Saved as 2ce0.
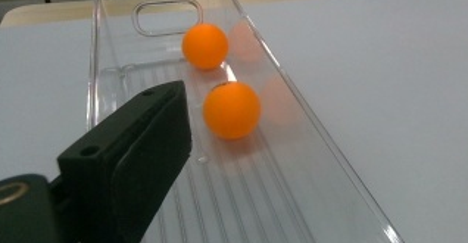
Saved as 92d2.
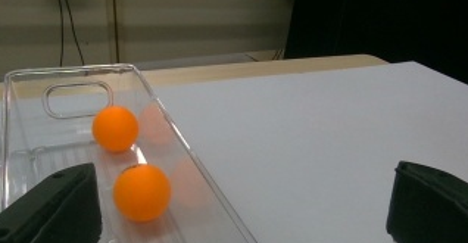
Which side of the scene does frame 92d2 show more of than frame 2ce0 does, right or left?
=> right
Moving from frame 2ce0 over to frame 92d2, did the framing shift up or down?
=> up
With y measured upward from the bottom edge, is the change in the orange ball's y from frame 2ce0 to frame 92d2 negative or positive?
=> negative
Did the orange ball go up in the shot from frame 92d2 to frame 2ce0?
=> yes
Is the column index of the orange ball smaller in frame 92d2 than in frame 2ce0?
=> yes
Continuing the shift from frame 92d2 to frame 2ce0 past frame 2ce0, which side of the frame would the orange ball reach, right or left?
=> right
